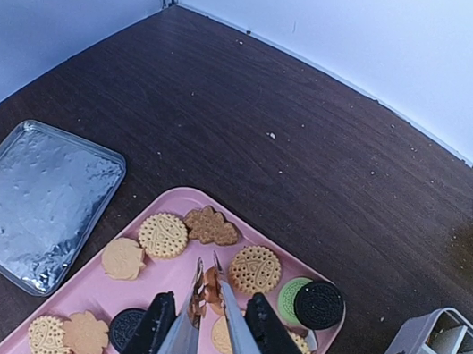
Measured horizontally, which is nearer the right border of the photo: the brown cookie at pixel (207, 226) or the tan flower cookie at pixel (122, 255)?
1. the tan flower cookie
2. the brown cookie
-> 2.
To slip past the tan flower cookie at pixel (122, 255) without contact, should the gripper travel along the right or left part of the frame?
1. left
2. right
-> 2.
